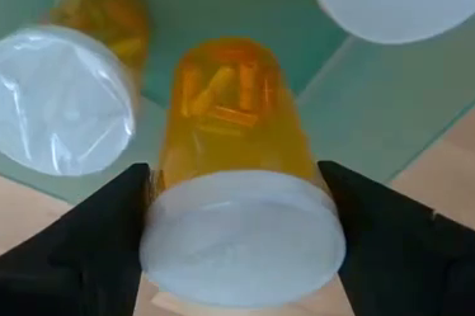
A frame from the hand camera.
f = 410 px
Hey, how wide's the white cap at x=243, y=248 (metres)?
0.039 metres
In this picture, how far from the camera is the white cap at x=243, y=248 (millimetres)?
81 millimetres
